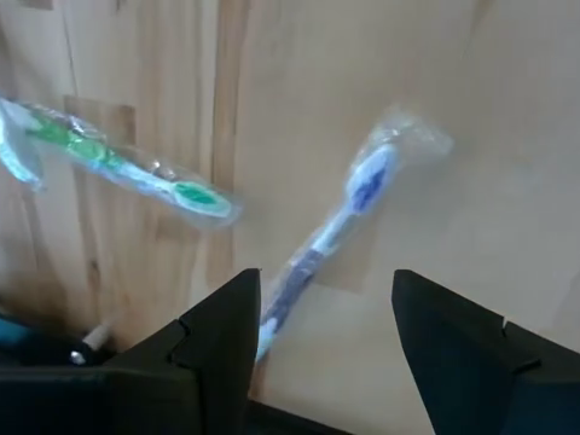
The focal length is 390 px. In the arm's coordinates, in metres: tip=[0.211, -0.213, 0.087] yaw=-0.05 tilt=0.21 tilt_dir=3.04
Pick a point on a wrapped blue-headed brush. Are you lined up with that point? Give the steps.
Wrapped blue-headed brush: at (341, 224)
Spot straight below the gripper: (347, 201)
Offset right in the picture: about -0.003 m
Offset up in the picture: about -0.013 m
Picture right, in the arm's axes = (cos(yaw), sin(yaw)) = (cos(-0.05), sin(-0.05)) = (0.999, -0.050)
Picture up, in the arm's axes = (-sin(yaw), cos(yaw)) = (0.050, 0.999)
Move = offset right * picture right + offset up * picture up = -0.003 * (0.999, -0.050) + (-0.013) * (0.050, 0.999) = (-0.004, -0.013) m
New position = tip + move = (0.211, -0.213) + (-0.004, -0.013) = (0.207, -0.226) m
Distance to move = sqrt((-0.004)^2 + (-0.013)^2) = 0.014 m
Lined up (within 0.02 m)? 0.014 < 0.02, so yes
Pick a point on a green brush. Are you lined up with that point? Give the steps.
Green brush: at (106, 157)
Spot straight below the gripper: (347, 201)
Offset right in the picture: about -0.135 m
Offset up in the picture: about 0.015 m
Picture right, in the arm's axes = (cos(yaw), sin(yaw)) = (cos(-0.05), sin(-0.05)) = (0.999, -0.050)
Picture up, in the arm's axes = (-sin(yaw), cos(yaw)) = (0.050, 0.999)
Move = offset right * picture right + offset up * picture up = -0.135 * (0.999, -0.050) + 0.015 * (0.050, 0.999) = (-0.134, 0.022) m
New position = tip + move = (0.211, -0.213) + (-0.134, 0.022) = (0.077, -0.191) m
Distance to move = sqrt((-0.134)^2 + 0.022^2) = 0.136 m
Lined up (within 0.02 m)? 0.136 >= 0.02, so no
